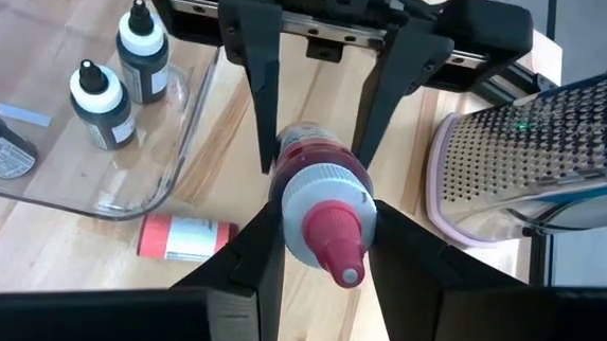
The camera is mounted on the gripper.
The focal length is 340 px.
(1) Is the distance from the camera to the spot at (605, 193) greater than the distance to the pink food-colouring bottle at (318, 185)? Return a boolean.
Solution: true
(2) how far between the pink food-colouring bottle at (318, 185) and the spot at (190, 195)
Measure in inches.
Solution: The segment joining the pink food-colouring bottle at (318, 185) and the spot at (190, 195) has a length of 9.4 inches.
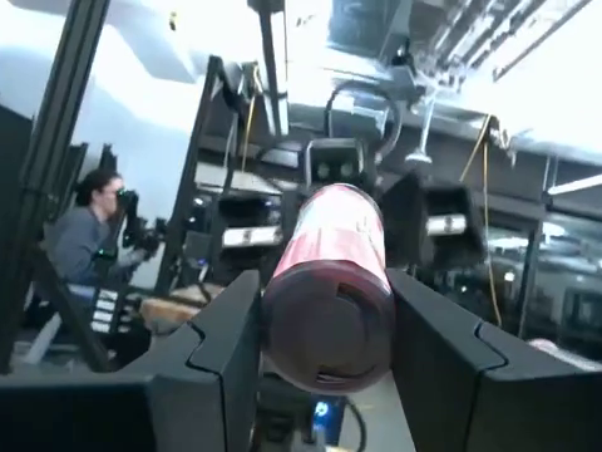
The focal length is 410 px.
(3) Is the distance from the camera to the tube end-on at (329, 271) greater than the distance to the spot at (534, 103)? Return a boolean.
Solution: false
(4) how far between the tube end-on at (329, 271) and the spot at (543, 20)
Measure in inches.
Solution: The segment joining the tube end-on at (329, 271) and the spot at (543, 20) has a length of 140.1 inches.
